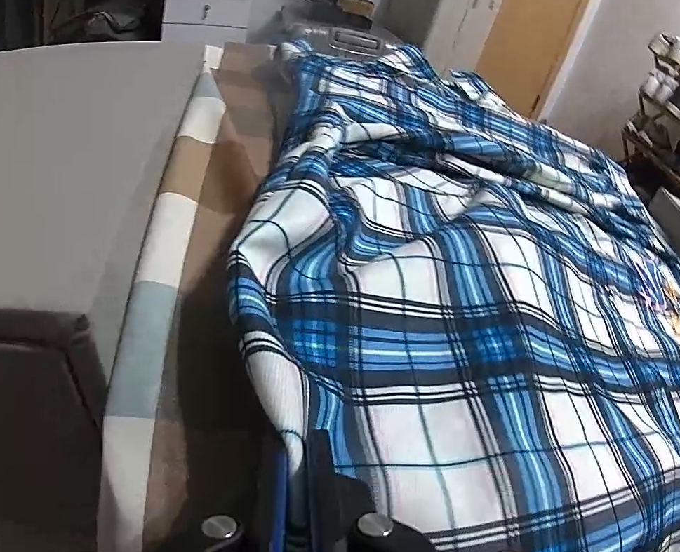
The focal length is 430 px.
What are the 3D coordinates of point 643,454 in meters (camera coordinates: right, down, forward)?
(0.159, 0.082, 0.167)

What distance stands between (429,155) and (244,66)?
24.6 centimetres

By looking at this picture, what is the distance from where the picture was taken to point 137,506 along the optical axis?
0.105 metres

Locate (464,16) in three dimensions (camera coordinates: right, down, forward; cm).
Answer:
(53.1, -107.7, 150.3)

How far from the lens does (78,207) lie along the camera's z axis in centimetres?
14.5

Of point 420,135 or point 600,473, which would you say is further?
point 420,135

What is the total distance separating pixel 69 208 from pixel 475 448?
17.8cm

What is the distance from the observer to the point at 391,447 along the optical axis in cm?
13.5

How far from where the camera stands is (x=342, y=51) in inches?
54.00

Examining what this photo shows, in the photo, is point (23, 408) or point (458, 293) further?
point (458, 293)

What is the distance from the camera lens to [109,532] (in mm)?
99

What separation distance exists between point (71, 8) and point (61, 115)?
5.768 feet

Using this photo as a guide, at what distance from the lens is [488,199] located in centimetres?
27.3

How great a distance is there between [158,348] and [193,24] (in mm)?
1644

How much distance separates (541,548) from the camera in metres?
0.120

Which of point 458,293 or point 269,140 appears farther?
point 269,140

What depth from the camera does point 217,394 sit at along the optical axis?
14.3cm

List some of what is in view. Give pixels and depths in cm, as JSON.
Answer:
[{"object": "plaid garment", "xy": [492, 307], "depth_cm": 19.2}]
